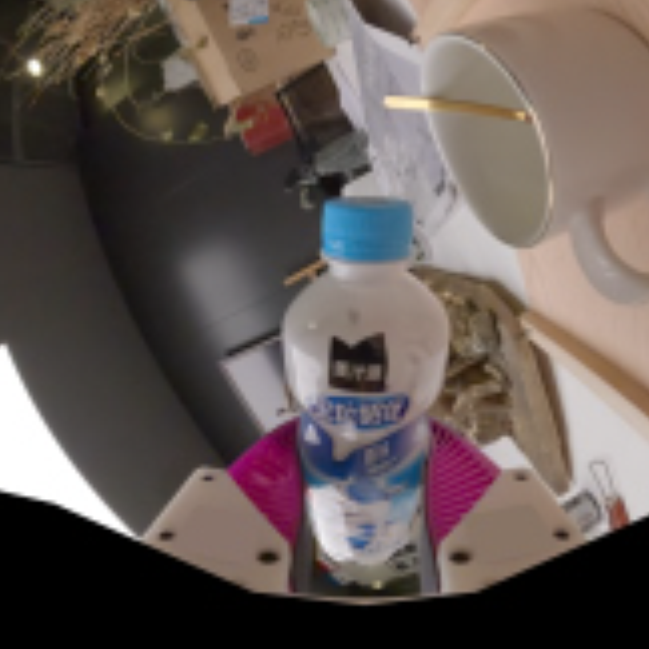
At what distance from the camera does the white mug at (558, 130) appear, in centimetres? 6.4 cm
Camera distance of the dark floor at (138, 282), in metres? 2.467 m
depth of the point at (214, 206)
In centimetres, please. 226.3 cm
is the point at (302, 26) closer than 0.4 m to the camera no
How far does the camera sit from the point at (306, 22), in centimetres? 48.9 cm
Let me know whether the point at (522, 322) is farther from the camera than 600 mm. no
